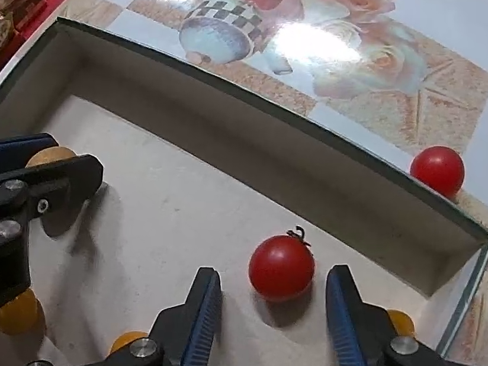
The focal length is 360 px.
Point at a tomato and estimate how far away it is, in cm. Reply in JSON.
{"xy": [282, 269], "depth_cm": 11.2}
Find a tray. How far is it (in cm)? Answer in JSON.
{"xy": [281, 115], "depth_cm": 11.7}
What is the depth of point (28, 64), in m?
0.142
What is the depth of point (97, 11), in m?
0.189
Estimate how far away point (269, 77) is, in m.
0.159
